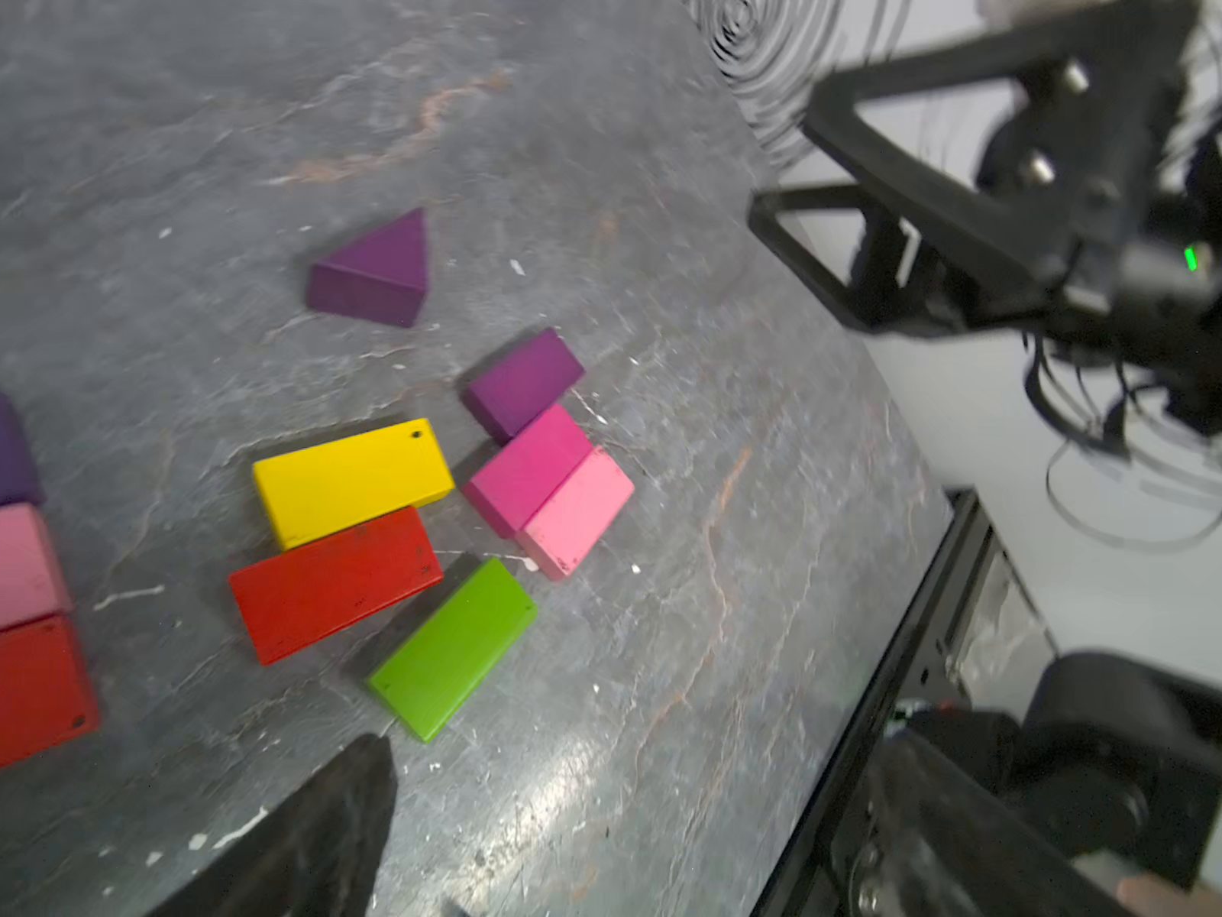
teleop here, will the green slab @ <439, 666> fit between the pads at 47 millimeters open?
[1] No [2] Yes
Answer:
2
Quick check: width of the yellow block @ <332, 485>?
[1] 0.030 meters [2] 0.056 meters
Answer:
1
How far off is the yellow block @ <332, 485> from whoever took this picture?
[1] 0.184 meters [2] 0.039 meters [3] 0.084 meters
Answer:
1
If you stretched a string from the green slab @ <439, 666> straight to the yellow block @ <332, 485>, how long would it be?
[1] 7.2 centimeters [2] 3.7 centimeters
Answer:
1
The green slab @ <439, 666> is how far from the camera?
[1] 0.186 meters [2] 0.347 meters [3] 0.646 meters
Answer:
1
